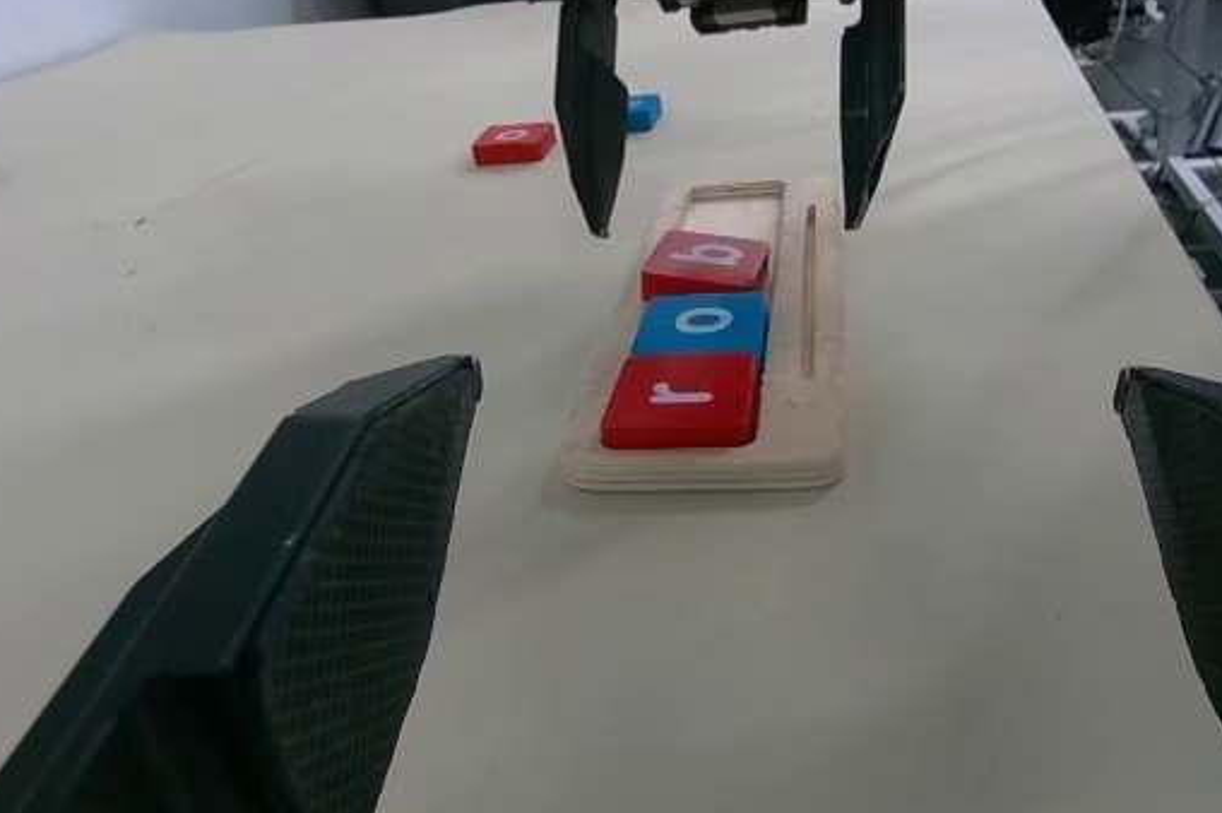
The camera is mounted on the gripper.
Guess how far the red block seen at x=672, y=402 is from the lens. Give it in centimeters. 21.9 cm
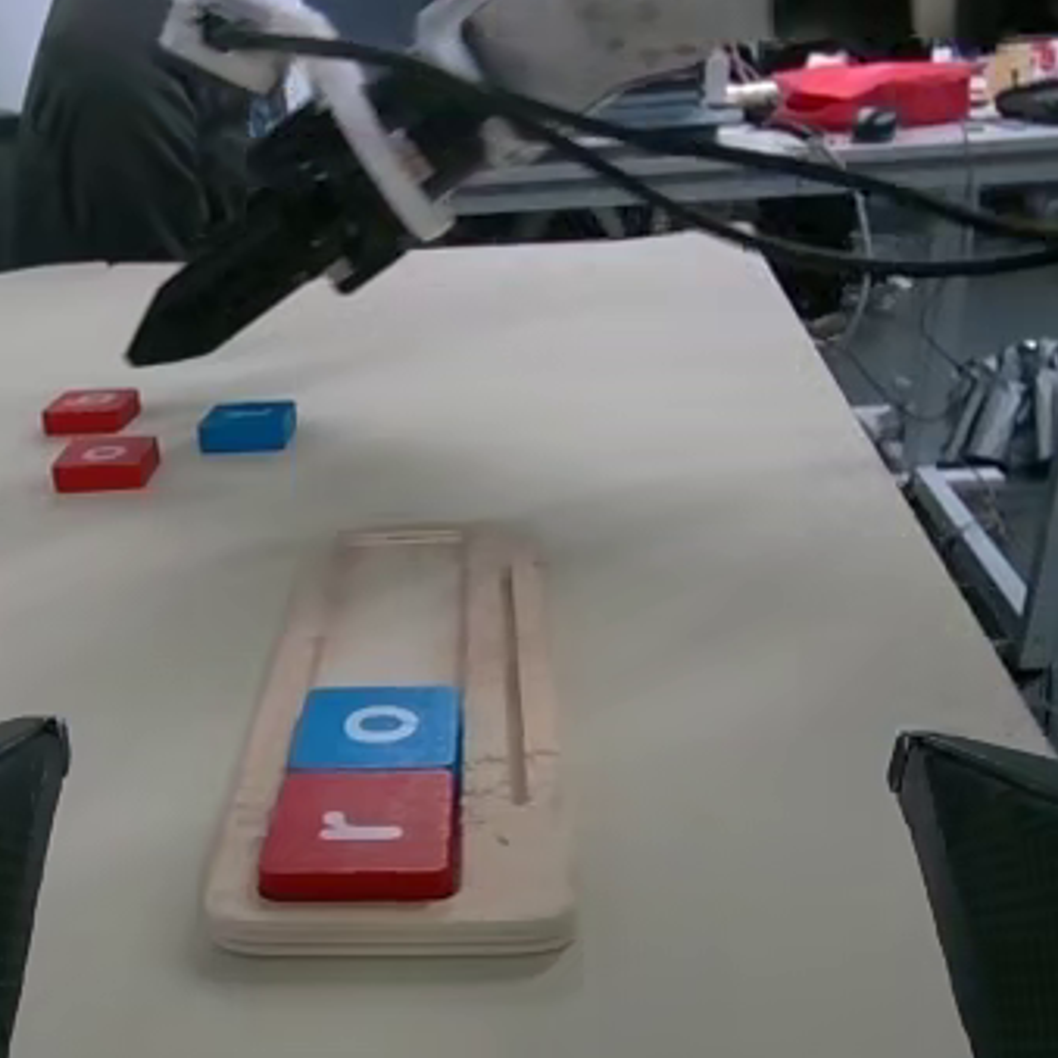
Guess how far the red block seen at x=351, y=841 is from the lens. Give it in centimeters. 20.8 cm
